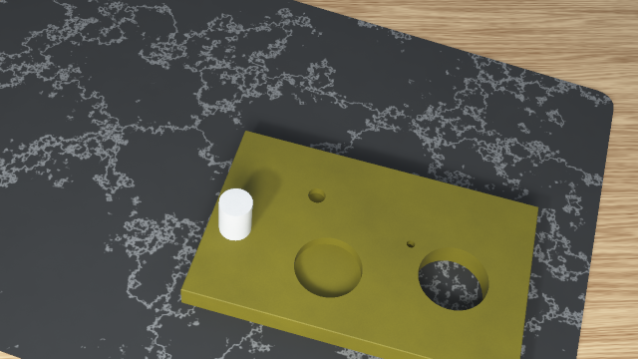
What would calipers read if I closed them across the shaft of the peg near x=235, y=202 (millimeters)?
21
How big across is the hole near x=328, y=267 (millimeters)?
43
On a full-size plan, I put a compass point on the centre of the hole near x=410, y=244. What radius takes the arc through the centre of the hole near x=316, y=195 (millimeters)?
69
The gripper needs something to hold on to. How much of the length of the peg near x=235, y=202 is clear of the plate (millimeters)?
28
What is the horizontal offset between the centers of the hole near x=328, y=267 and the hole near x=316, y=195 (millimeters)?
54
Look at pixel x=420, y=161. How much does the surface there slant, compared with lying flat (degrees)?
0
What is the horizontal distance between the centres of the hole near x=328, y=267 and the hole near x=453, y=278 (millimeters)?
79
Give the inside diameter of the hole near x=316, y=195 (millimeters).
11
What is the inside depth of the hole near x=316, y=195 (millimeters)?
5
